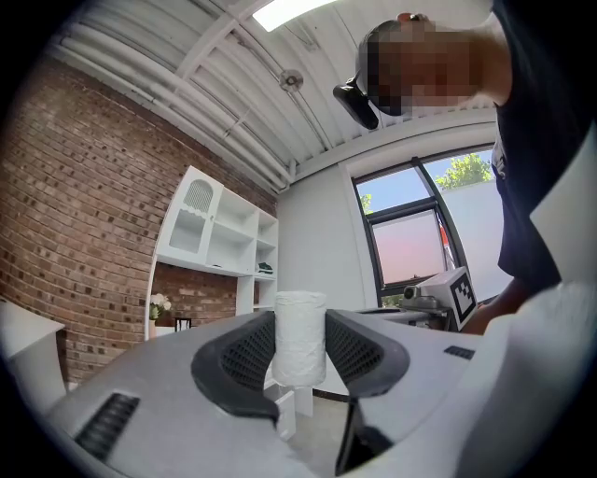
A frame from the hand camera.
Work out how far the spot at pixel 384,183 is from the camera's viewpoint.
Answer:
1.70 meters
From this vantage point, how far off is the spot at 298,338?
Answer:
0.09 meters
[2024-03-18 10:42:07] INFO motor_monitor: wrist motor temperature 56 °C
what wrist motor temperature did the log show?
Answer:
56 °C
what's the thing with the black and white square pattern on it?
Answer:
it's a white block-shaped device with a printed marker on its face.
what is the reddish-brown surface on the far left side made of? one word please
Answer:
brick
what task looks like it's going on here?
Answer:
a gripper is grasping a white roll-shaped object while a person stands close by.
